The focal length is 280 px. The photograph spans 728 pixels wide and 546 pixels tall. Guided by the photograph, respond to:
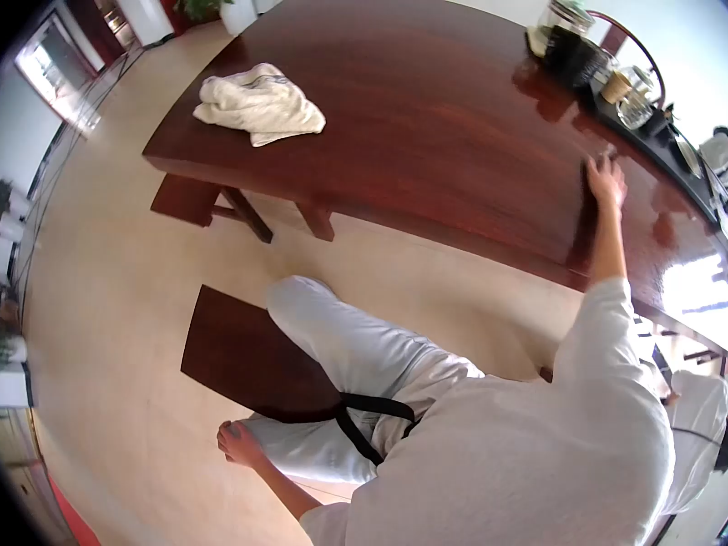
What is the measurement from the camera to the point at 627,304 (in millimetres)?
258

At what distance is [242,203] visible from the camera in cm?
95.2

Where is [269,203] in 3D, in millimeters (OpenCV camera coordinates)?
(-440, -318, 1214)

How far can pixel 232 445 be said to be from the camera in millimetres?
507

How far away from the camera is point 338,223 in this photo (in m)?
1.298

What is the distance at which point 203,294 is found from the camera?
0.708m

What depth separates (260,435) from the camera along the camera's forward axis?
1.759ft

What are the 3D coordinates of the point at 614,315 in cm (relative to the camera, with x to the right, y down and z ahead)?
(31.3, 5.6, 24.4)

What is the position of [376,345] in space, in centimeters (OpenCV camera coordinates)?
(2.4, 14.3, 54.5)

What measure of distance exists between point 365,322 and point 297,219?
2.713 feet

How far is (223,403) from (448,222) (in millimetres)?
1406

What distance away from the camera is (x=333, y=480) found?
50.8 centimetres

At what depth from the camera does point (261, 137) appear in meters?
0.445

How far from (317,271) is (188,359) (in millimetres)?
665

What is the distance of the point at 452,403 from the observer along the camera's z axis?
0.377m
